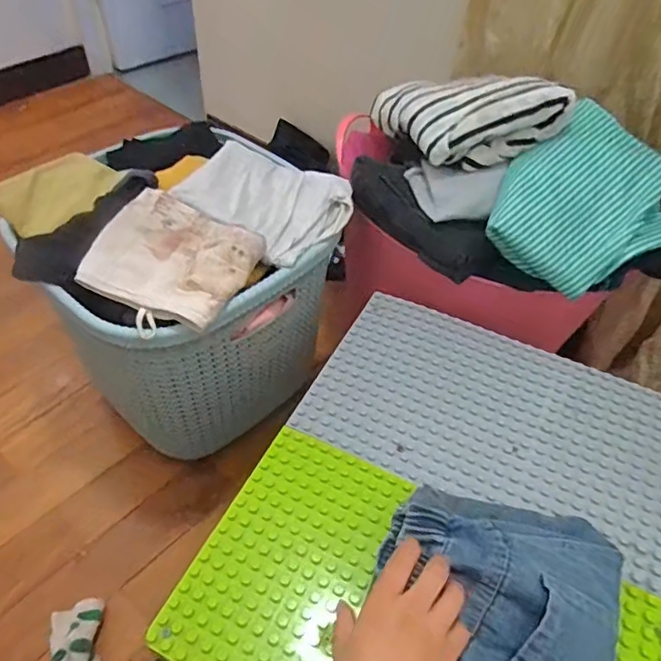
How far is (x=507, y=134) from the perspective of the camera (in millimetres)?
711

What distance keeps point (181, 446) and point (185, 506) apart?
9.5 cm

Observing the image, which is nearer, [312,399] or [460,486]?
[460,486]

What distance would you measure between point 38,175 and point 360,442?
587 millimetres

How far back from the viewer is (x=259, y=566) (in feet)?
1.697

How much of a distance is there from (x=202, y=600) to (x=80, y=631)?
0.351 m

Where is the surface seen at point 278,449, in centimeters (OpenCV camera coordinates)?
(-5.7, 13.2, 60.6)

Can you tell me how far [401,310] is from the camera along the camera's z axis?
75.6 cm

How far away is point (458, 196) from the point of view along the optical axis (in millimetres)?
725

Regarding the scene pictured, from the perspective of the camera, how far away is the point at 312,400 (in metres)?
0.650

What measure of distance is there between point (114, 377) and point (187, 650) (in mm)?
617

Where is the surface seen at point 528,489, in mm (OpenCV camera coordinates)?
(206, 166, 583)

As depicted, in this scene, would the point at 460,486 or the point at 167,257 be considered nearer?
the point at 460,486

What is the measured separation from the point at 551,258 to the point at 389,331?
0.696 ft

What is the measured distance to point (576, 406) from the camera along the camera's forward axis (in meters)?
0.660

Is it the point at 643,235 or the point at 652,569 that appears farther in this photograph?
the point at 643,235

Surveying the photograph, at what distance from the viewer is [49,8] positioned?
1640mm

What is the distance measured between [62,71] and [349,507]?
1737 mm

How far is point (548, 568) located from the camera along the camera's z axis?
473 millimetres

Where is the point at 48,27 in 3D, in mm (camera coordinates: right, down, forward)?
(-836, -895, 1660)

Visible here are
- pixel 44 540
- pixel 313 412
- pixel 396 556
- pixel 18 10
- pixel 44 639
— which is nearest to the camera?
pixel 396 556

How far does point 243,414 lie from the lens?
87.2 centimetres

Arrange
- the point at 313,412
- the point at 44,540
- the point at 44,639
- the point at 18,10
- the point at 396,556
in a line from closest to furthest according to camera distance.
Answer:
the point at 396,556 → the point at 313,412 → the point at 44,639 → the point at 44,540 → the point at 18,10
